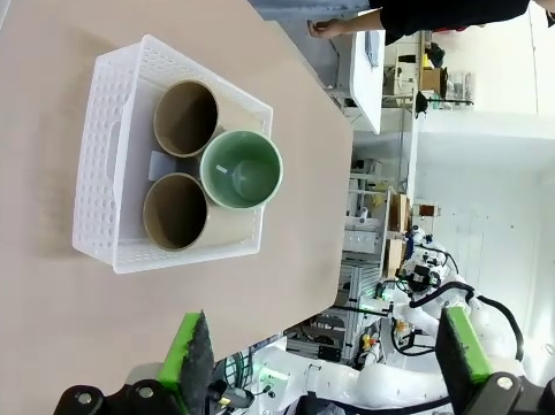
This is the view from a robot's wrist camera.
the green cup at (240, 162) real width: 8.6 centimeters
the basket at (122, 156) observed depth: 33.0 centimeters
